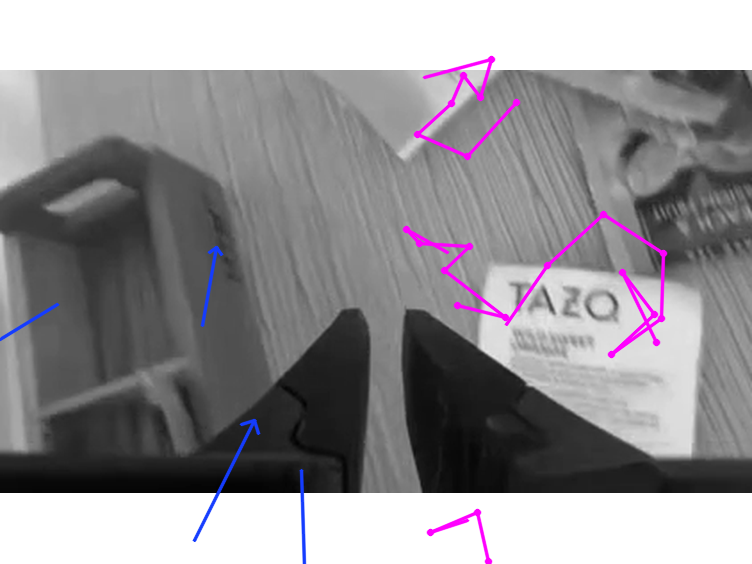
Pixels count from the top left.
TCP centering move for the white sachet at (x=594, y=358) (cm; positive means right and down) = 7.6, 4.4
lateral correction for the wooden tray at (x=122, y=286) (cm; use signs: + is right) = -10.5
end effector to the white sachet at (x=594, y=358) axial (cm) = 6.9
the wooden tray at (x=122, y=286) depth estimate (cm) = 25.9
